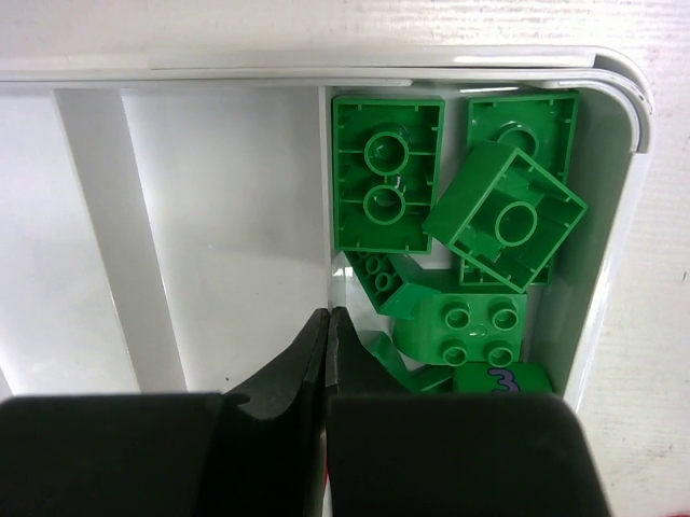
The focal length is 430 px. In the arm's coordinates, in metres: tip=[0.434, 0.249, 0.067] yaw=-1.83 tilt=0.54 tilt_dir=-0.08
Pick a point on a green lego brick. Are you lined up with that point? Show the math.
Green lego brick: pixel (386, 139)
Where the gripper would land: (340, 290)
Gap right in the picture ~ 0.018 m
Gap up in the picture ~ 0.060 m
Picture right, in the arm's axes = (cos(yaw), sin(yaw)) = (cos(-1.83), sin(-1.83)) = (-0.256, -0.967)
Picture up, in the arm's axes = (-sin(yaw), cos(yaw)) = (0.967, -0.256)
Move = gap right * picture right + gap up * picture up = 0.018 * (-0.256, -0.967) + 0.060 * (0.967, -0.256) = (0.053, -0.033) m
Target = tip + move = (0.434, 0.249) + (0.053, -0.033) = (0.487, 0.216) m
Distance to move = sqrt(0.053**2 + (-0.033)**2) = 0.062 m
Lined up (within 0.02 m)? 0.062 >= 0.02, so no
